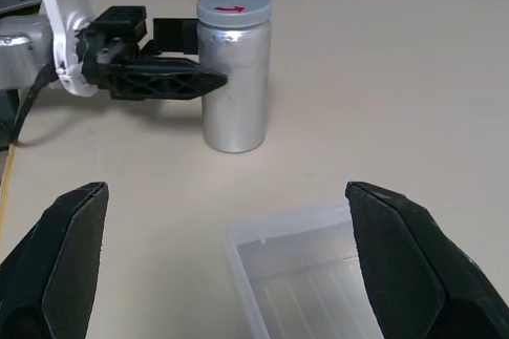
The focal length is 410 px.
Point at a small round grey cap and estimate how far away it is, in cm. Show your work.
Position in the image: (229, 7)
Opposite edges: (196, 8), (271, 8)
Size in the image = 271 - 196 = 75 px
Real size ~ 5.2 cm
Depth = focal length * real size / size in the image = 410 * 5.2 / 75 = 28.4 cm
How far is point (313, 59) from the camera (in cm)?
46.5
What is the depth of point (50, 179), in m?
0.32
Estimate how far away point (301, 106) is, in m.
0.39
